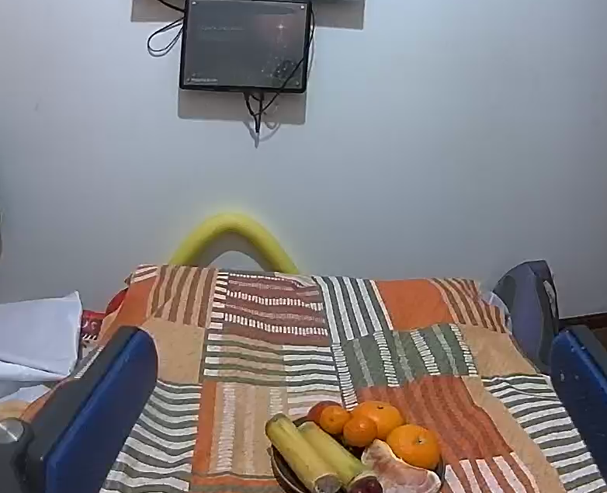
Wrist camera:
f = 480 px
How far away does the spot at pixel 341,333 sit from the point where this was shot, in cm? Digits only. 79
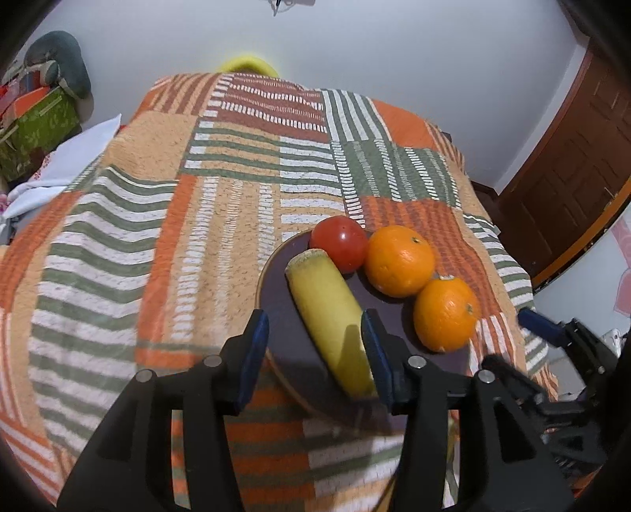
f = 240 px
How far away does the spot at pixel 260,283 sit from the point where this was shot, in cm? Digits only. 17
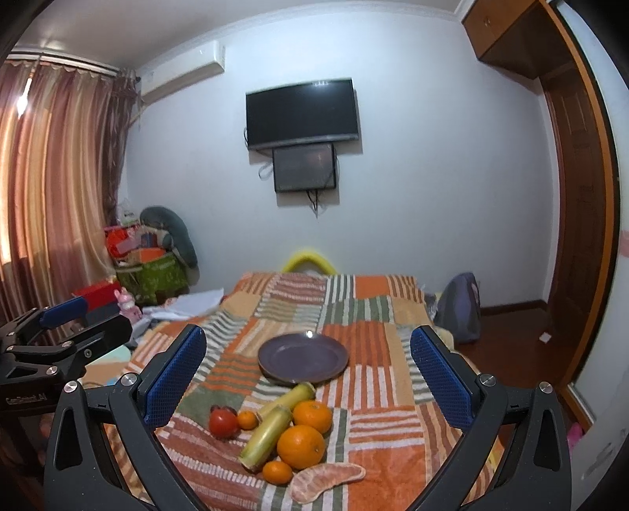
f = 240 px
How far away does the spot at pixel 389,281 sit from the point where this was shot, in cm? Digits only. 81
